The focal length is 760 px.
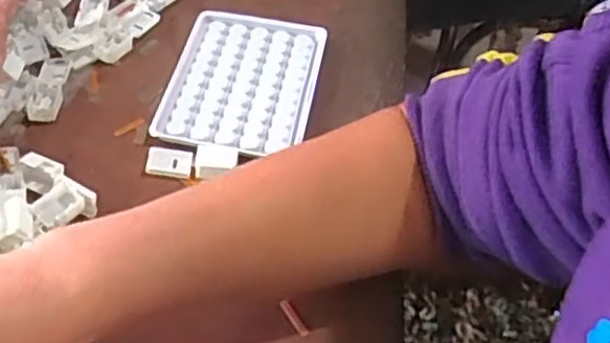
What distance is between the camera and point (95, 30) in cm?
52.9

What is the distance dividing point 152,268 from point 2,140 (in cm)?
19.7

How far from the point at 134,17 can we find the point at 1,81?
0.384ft

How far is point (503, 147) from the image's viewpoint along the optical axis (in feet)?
1.094

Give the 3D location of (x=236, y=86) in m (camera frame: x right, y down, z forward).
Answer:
(-0.047, -0.058, 0.508)

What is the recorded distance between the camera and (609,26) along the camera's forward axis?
0.297m

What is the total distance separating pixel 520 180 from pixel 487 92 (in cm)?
4.7

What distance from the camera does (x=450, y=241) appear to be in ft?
1.286

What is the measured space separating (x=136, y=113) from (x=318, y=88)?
12.4 cm

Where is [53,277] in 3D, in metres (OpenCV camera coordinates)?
(-0.101, 0.042, 0.305)

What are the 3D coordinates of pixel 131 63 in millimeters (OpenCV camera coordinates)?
(-124, -77, 526)

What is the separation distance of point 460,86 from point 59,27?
30.2cm

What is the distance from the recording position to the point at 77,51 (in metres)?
0.513

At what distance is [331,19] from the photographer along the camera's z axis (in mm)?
575

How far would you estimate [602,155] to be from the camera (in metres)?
0.301

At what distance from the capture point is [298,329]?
1.314ft

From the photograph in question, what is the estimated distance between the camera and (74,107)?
0.496 meters
